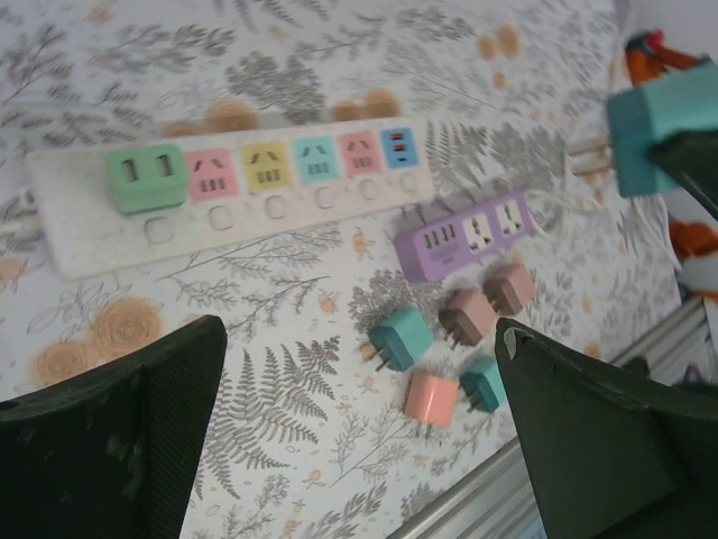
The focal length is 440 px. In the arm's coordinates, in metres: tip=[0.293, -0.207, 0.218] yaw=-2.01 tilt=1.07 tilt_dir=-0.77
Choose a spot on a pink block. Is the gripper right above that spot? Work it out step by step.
Pink block: pixel (432, 398)
Spot straight below the gripper: (219, 322)
Gap right in the image ≈ 0.184 m
Gap up in the image ≈ -0.067 m
Image right, in the arm's axes = (cos(yaw), sin(yaw)) = (cos(-2.01), sin(-2.01)) = (-0.425, -0.905)
Image up, in the arm's axes = (-sin(yaw), cos(yaw)) = (0.905, -0.425)
Move = gap right · image right + gap up · image up = 0.184 · (-0.425, -0.905) + (-0.067) · (0.905, -0.425) = (-0.139, -0.138) m
New position = tip + move = (0.293, -0.207) + (-0.139, -0.138) = (0.154, -0.345) m
Distance to move = √((-0.139)² + (-0.138)²) = 0.196 m
Lined up (within 0.02 m)? 0.196 ≥ 0.02, so no
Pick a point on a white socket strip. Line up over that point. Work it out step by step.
White socket strip: pixel (93, 240)
Spot straight below the gripper: (219, 322)
Gap right in the image ≈ -0.085 m
Gap up in the image ≈ 0.050 m
Image right, in the arm's axes = (cos(yaw), sin(yaw)) = (cos(-2.01), sin(-2.01)) = (-0.425, -0.905)
Image up, in the arm's axes = (-sin(yaw), cos(yaw)) = (0.905, -0.425)
Move = gap right · image right + gap up · image up = -0.085 · (-0.425, -0.905) + 0.050 · (0.905, -0.425) = (0.081, 0.056) m
New position = tip + move = (0.293, -0.207) + (0.081, 0.056) = (0.374, -0.151) m
Distance to move = √(0.081² + 0.056²) = 0.098 m
Lined up before the move (within 0.02 m)? 0.098 ≥ 0.02, so no
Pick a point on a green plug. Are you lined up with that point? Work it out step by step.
Green plug: pixel (148, 176)
Spot straight below the gripper: (219, 322)
Gap right in the image ≈ -0.060 m
Gap up in the image ≈ 0.080 m
Image right, in the arm's axes = (cos(yaw), sin(yaw)) = (cos(-2.01), sin(-2.01)) = (-0.425, -0.905)
Image up, in the arm's axes = (-sin(yaw), cos(yaw)) = (0.905, -0.425)
Move = gap right · image right + gap up · image up = -0.060 · (-0.425, -0.905) + 0.080 · (0.905, -0.425) = (0.098, 0.020) m
New position = tip + move = (0.293, -0.207) + (0.098, 0.020) = (0.391, -0.187) m
Distance to move = √(0.098² + 0.020²) = 0.100 m
Lined up (within 0.02 m)? 0.100 ≥ 0.02, so no
